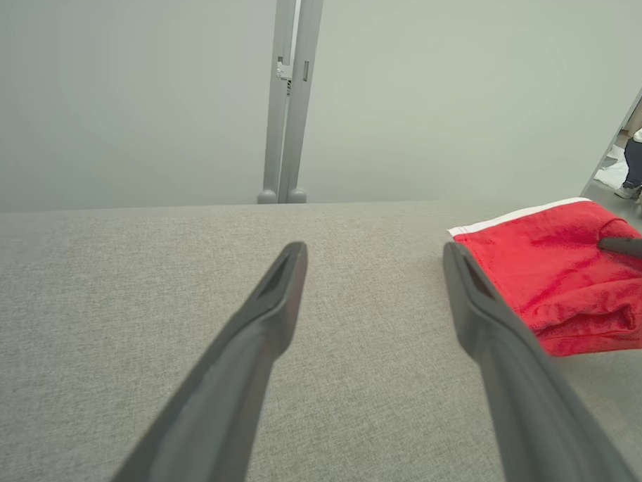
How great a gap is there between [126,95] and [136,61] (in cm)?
5.5

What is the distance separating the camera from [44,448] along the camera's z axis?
0.599 ft

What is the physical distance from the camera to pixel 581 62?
77.3 centimetres

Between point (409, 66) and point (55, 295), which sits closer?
point (55, 295)

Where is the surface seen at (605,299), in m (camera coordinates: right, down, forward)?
(0.218, 0.045, 0.238)

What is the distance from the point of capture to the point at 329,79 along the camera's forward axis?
0.651 m

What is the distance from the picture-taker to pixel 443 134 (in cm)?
79.1

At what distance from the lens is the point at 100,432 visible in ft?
0.631

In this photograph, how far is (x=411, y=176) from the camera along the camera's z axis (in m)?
0.836

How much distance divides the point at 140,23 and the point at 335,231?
17.04 inches

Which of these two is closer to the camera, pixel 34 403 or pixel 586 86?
pixel 34 403

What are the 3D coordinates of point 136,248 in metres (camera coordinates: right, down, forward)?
(-0.165, 0.006, 0.324)

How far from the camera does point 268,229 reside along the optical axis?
384 mm

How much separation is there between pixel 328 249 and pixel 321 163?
425 mm

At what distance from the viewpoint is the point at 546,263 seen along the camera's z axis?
0.289 m

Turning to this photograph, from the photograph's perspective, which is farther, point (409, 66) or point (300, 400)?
point (409, 66)

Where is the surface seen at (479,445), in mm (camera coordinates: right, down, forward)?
(103, 134, 212)

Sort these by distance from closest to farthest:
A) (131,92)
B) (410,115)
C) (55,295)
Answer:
(55,295) → (131,92) → (410,115)

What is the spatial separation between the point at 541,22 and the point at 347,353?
86.1cm

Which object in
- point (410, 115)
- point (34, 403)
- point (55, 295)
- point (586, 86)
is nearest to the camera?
point (34, 403)

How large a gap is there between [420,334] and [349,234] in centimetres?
15.4

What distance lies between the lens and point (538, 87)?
0.783 meters

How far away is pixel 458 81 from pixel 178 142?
1.940 ft
